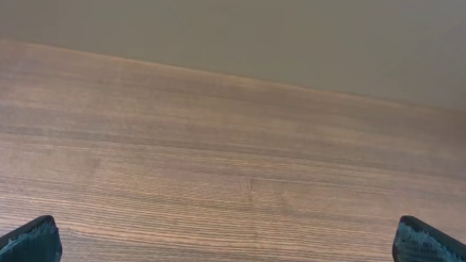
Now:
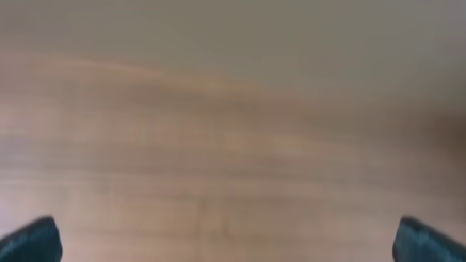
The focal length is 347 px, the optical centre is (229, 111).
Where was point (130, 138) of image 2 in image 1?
[167, 119]
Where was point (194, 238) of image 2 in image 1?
[244, 210]
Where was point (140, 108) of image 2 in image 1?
[176, 96]
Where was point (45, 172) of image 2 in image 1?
[75, 139]
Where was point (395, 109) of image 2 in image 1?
[447, 115]
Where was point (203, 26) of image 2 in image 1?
[241, 18]
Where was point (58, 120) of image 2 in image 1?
[91, 100]
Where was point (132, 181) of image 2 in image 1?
[170, 154]
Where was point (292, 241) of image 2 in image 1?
[362, 222]
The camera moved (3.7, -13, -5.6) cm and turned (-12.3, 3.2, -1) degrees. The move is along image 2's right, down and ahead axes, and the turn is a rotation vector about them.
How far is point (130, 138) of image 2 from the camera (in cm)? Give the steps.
Same point in image 1: (167, 119)
Lens distortion: small
Without the rotation = (167, 119) rotated by (12.3, -3.2, 1) degrees = (146, 42)
Shift in y = 42 - 138 = -96 px
Pixels from centre = 42 - 111 = -69 px
Depth = (focal length * move down - pixels from centre * move ahead) / shift = (347 * (-13) - (-69) * (-5.6)) / (-96) = (-4511 - 386.4) / (-96) = -4897.4 / (-96) = 51.0 cm
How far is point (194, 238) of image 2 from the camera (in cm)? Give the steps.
Same point in image 1: (244, 210)
Lens distortion: small
Without the rotation = (244, 210) rotated by (12.3, -3.2, 1) degrees = (223, 133)
Shift in y = 133 - 238 = -105 px
Pixels from centre = 133 - 111 = 22 px
Depth = (focal length * move down - pixels from centre * move ahead) / shift = (347 * (-13) - 22 * (-5.6)) / (-105) = (-4511 - (-123.2)) / (-105) = -4387.8 / (-105) = 41.8 cm
